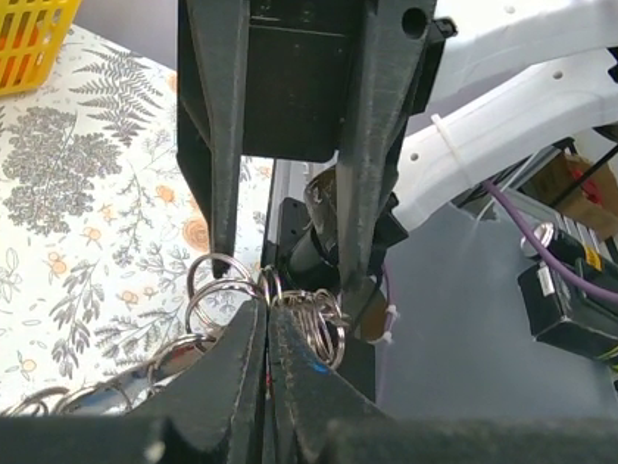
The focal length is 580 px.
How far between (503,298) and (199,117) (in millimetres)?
638

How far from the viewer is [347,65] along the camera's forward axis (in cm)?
20.2

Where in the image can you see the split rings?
(318,323)

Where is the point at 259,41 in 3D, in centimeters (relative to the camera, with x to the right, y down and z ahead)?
(-1.7, -6.4, 19.7)

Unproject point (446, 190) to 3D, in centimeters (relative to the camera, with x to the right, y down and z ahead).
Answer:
(10.9, -3.3, 46.7)

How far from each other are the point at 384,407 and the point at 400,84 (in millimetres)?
112

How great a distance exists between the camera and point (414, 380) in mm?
587

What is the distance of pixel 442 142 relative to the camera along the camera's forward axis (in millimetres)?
463

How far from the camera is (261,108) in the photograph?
212 mm

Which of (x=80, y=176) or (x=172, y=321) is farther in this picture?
(x=80, y=176)

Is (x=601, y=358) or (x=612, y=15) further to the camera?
(x=601, y=358)

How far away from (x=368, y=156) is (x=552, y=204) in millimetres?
2220

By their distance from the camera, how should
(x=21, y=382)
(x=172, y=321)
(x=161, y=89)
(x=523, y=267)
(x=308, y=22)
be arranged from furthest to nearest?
1. (x=523, y=267)
2. (x=161, y=89)
3. (x=172, y=321)
4. (x=21, y=382)
5. (x=308, y=22)

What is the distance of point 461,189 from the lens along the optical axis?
470 millimetres

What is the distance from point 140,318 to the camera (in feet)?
1.540

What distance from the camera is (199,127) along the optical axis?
0.197 m

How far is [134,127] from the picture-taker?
598mm

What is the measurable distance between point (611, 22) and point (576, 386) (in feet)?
1.626
